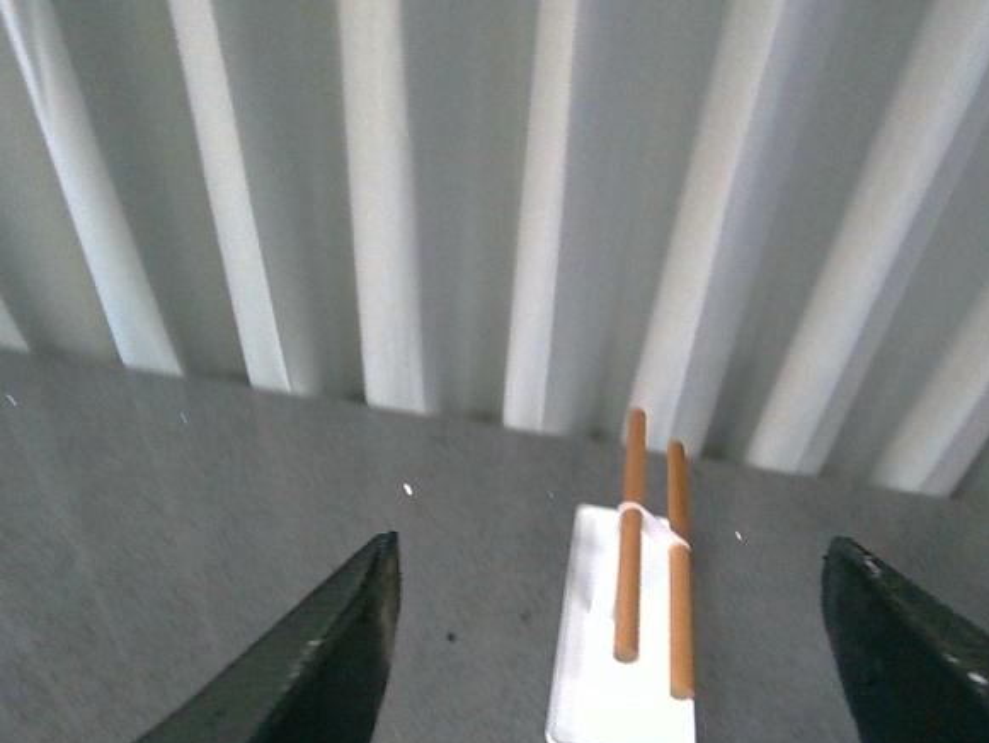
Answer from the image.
<question>Are the gripper fingertips closer than 50 centimeters to the tray seen at (588, 725)? Answer in JSON.</question>
<answer>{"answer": true}</answer>
